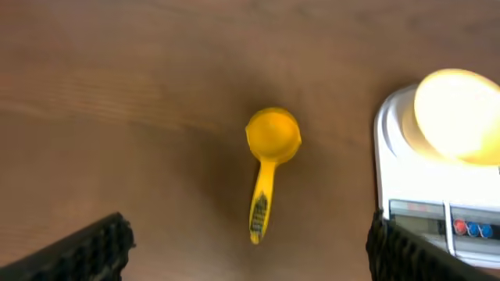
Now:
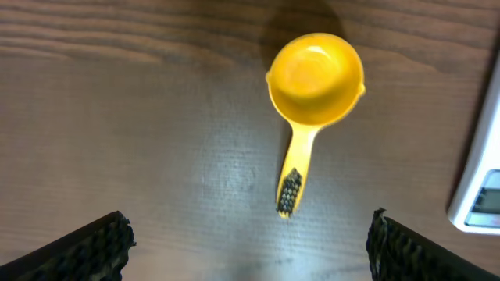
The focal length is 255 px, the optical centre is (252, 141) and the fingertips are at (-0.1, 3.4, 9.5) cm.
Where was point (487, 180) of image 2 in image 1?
[390, 207]
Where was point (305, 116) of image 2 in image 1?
[268, 153]
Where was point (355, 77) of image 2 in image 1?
[295, 133]
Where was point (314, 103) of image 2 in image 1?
[274, 146]
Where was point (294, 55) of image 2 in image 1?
[262, 116]
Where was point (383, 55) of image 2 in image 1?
[313, 134]
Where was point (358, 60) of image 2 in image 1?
[295, 121]
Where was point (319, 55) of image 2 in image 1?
[275, 118]
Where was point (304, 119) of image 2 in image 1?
[268, 154]
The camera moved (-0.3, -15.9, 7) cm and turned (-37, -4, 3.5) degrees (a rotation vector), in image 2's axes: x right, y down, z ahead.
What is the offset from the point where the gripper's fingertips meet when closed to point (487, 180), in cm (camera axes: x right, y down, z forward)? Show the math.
Same point in image 1: (390, 207)
Lens distortion: small
Corrected for the turn = (390, 207) rotated by (37, 4, -3.5) degrees = (422, 24)
Disparity in y = 24 − 180 = -156 px
Pixels from centre = 24 − 141 = -117 px
Depth = (focal length × move down − pixels from centre × move ahead) ÷ disparity = (255 × (-15.9) − (-117) × 7) ÷ (-156) = (-4054.5 − (-819)) ÷ (-156) = -3235.5 ÷ (-156) = 20.7 cm
Right of the camera ≈ 19.3 cm
Down from the camera ≈ 3.3 cm
From the fingertips = (right, down, depth) − fingertips = (19.3, 3.3, 20.7) − (-0.1, 3.4, 9.5) = (19.4, -0.1, 11.2) cm
Is that point where the fingertips would close? no
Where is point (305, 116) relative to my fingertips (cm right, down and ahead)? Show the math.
Same point in image 1: (268, 153)
Lens distortion: small
Corrected for the turn = (268, 153) rotated by (37, 4, -3.5) degrees = (287, -36)
Disparity in y = -36 − 116 = -152 px
Pixels from centre = -36 − 141 = -177 px
Depth = (focal length × move down − pixels from centre × move ahead) ÷ disparity = (255 × (-15.9) − (-177) × 7) ÷ (-152) = (-4054.5 − (-1239)) ÷ (-152) = -2815.5 ÷ (-152) = 18.5 cm
Right of the camera = (x − centre x) × depth ÷ focal length = (305 − 252) × 18.5 ÷ 255 = 3.8 cm
Down from the camera = (y − centre y) × depth ÷ focal length = (116 − 141) × 18.5 ÷ 255 = -1.8 cm
From the fingertips = (right, down, depth) − fingertips = (3.8, -1.8, 18.5) − (-0.1, 3.4, 9.5) = (3.9, -5.2, 9.0) cm
Is that point where the fingertips would close? no
